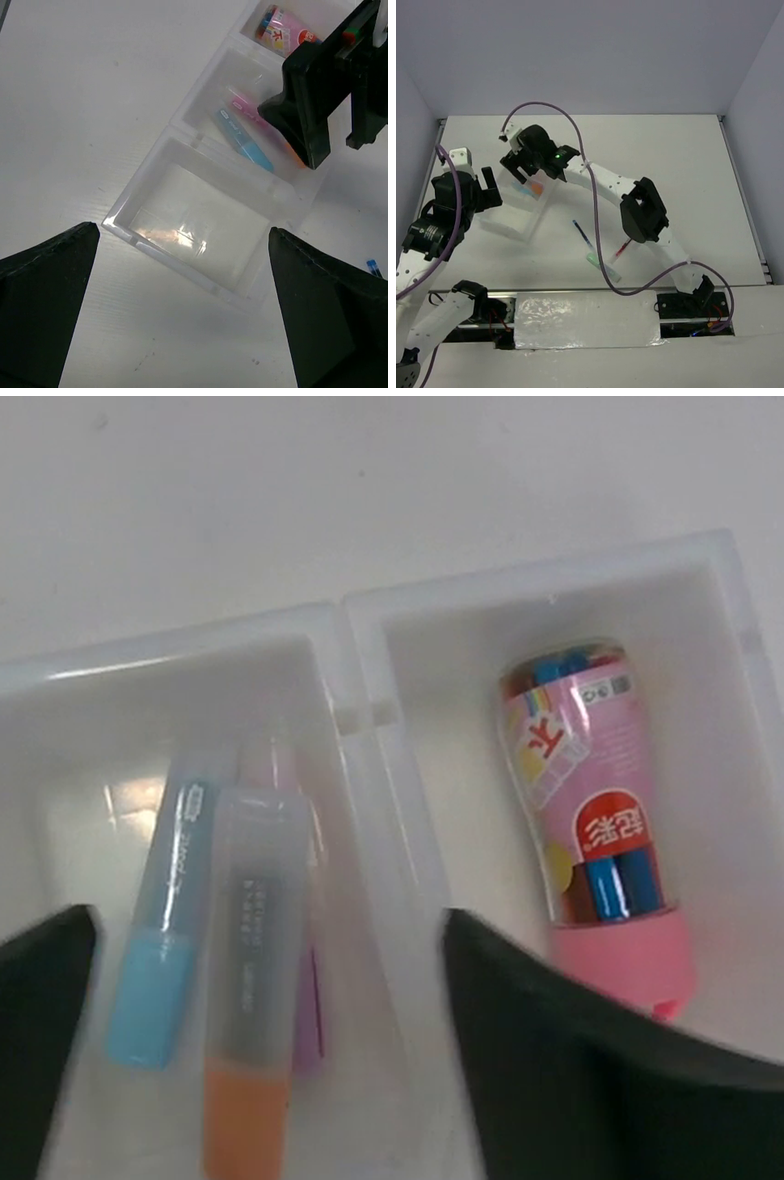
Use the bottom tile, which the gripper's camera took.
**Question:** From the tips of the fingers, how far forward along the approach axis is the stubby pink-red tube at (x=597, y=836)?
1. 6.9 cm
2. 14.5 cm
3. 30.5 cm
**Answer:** 1

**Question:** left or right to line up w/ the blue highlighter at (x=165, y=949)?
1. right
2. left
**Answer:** 2

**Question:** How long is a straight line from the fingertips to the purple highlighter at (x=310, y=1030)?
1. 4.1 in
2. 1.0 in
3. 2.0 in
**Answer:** 1

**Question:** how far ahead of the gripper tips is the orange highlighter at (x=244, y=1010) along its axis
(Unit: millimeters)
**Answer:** 22 mm

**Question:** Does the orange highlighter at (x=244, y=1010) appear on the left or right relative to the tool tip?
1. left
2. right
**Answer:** 1

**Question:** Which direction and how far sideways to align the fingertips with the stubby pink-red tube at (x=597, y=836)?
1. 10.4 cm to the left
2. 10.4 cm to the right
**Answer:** 2

